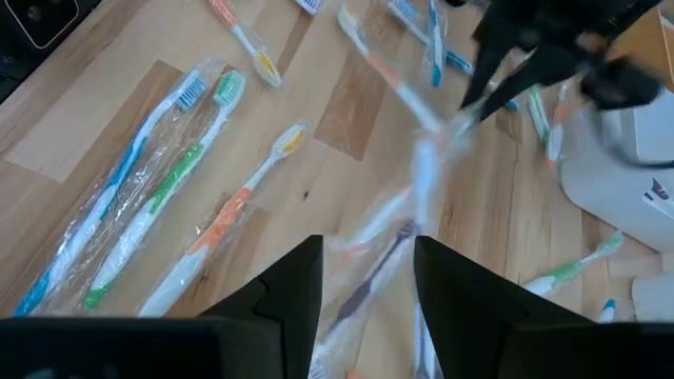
Which vertical edge of the frame is the closest one to the blue-and-white plastic toothbrush located at x=187, y=94, right or left?
=> left
To fix the centring error on the blue-and-white plastic toothbrush located at x=187, y=94, should the camera be rotated left or right?
=> left
To grab the green-and-white toothbrush located at x=228, y=95, should the gripper move toward the right or left side of the image?
=> left
